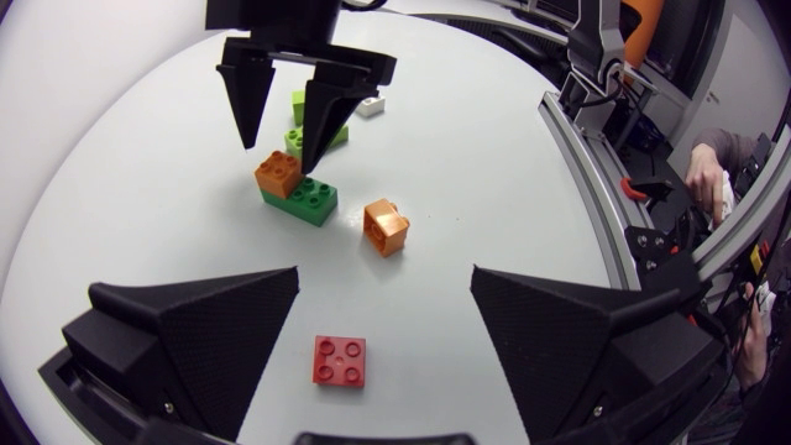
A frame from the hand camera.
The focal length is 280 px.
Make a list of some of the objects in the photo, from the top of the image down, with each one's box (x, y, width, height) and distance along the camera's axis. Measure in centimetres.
1. lime green toy brick: [292, 90, 13, 36], 30.7 cm
2. white toy brick: [356, 96, 30, 21], 33.0 cm
3. lime green toy brick: [284, 125, 65, 34], 27.7 cm
4. orange toy brick: [255, 151, 48, 48], 21.3 cm
5. lime green toy brick: [261, 178, 76, 48], 22.5 cm
6. orange toy brick: [363, 199, 46, 58], 20.0 cm
7. red toy brick: [313, 336, 53, 51], 14.9 cm

